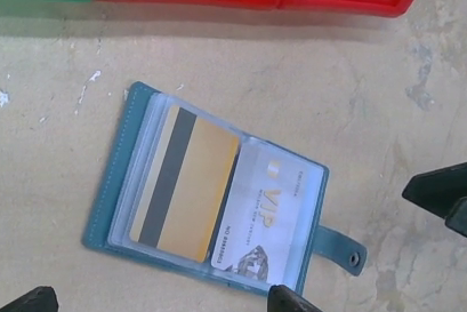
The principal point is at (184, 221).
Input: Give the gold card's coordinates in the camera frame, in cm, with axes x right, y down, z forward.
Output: 0.4, -3.1, 27.4
